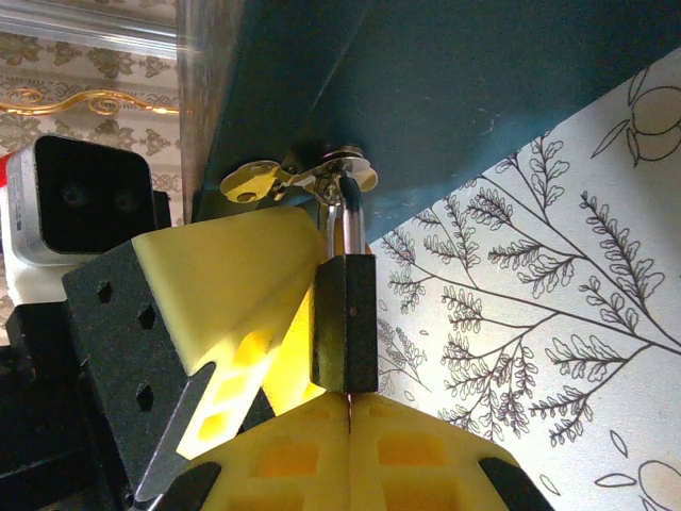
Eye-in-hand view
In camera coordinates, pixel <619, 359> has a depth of 8.3 centimetres.
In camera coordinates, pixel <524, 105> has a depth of 8.3 centimetres.
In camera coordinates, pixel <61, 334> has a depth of 11.4 centimetres.
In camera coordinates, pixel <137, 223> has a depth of 15.7 centimetres.
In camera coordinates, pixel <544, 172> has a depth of 9.9 centimetres.
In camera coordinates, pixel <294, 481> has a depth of 5.9 centimetres.
